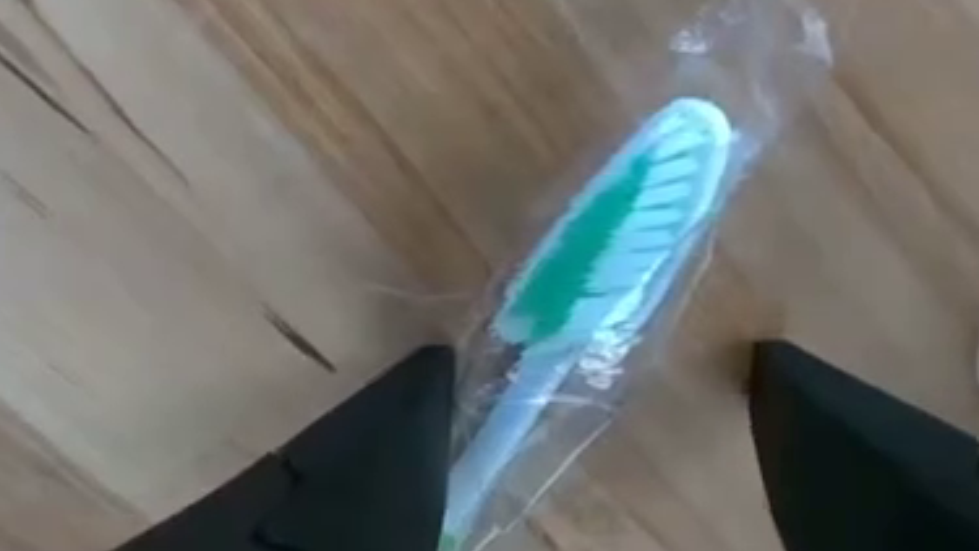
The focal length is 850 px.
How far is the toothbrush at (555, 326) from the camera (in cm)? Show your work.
Real size ≈ 1.3 cm
Edges: (507, 290), (593, 354)
Size in pixels = √((593 - 507)² + (354 - 290)²) = 107 px
Depth = focal length · real size / size in pixels = 850 · 1.3 / 107 = 10.3 cm
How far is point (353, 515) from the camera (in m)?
0.065
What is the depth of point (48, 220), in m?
0.092
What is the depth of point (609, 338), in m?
0.098
